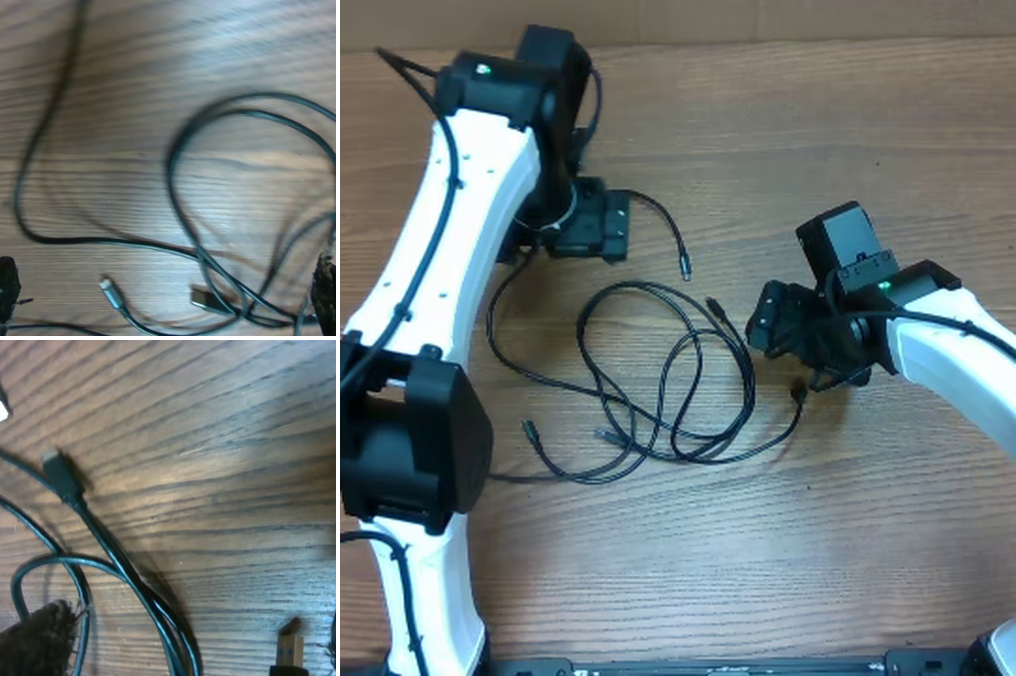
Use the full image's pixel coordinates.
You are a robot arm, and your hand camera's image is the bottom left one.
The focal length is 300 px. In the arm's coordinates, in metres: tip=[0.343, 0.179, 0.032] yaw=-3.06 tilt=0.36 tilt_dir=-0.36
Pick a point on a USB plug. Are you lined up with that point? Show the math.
USB plug: at (286, 646)
Spot straight below the gripper: (237, 562)
Gap right in the image ≈ 0.023 m
Gap up in the image ≈ -0.032 m
Image right, in the arm's axes = (cos(yaw), sin(yaw)) = (cos(-3.06), sin(-3.06)) = (-0.997, -0.082)
Image up, in the arm's axes = (-sin(yaw), cos(yaw)) = (0.082, -0.997)
Move = gap right · image right + gap up · image up = 0.023 · (-0.997, -0.082) + (-0.032) · (0.082, -0.997) = (-0.026, 0.030) m
New position = tip + move = (0.343, 0.179) + (-0.026, 0.030) = (0.317, 0.209) m
Distance to move = √((-0.026)² + 0.030²) = 0.040 m
Lined up (within 0.02 m)? 0.040 ≥ 0.02, so no
